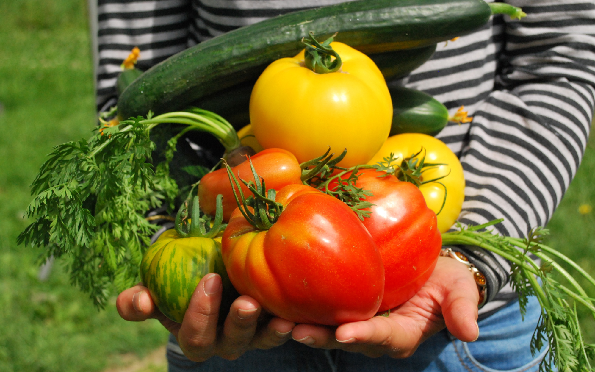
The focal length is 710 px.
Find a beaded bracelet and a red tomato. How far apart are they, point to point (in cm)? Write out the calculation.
Beaded bracelet: pixel (471, 269), depth ≈ 56.2 cm
Red tomato: pixel (307, 260), depth ≈ 44.6 cm
Gap in the image plane ≈ 13.4 cm
Depth gap = 56.2 − 44.6 = 11.6 cm
Distance = √(gap in the image plane² + depth gap²) = √(13.4² + 11.6²) = 17.7 cm
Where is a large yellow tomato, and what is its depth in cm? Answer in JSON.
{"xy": [322, 107], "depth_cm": 49.8}
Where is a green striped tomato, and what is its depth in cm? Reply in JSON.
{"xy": [179, 270], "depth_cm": 48.6}
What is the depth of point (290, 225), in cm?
45.0
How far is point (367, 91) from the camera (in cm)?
51.0
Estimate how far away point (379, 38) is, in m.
0.558
